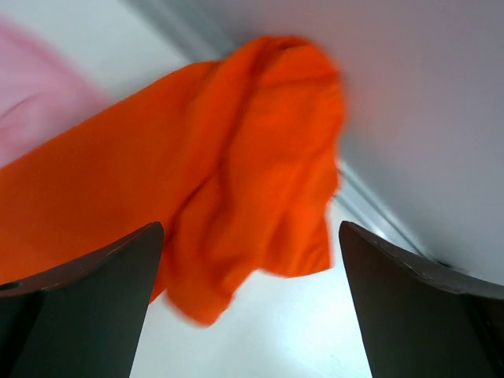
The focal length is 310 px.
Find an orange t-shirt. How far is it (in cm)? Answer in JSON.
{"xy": [197, 197], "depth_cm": 25.2}
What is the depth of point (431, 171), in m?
0.297
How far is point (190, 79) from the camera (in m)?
0.274
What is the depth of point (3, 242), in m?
0.218
